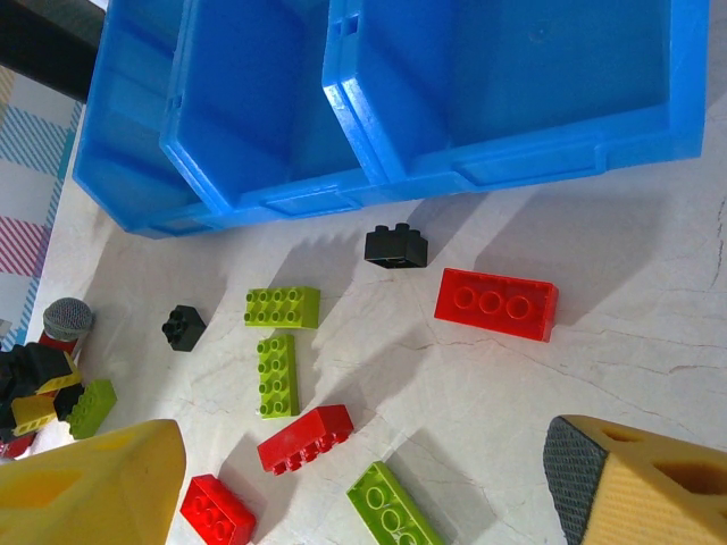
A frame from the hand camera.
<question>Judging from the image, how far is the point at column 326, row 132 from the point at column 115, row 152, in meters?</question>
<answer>roughly 0.210 m</answer>
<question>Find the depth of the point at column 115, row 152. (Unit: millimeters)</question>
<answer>Its depth is about 425 mm.</answer>
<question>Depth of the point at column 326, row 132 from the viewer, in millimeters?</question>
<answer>About 382 mm.</answer>
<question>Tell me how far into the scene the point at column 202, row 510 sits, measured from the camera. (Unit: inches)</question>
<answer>Approximately 13.9 in.</answer>
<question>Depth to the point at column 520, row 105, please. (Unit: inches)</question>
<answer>11.3 in or so.</answer>
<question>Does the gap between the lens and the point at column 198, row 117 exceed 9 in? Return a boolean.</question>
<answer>true</answer>
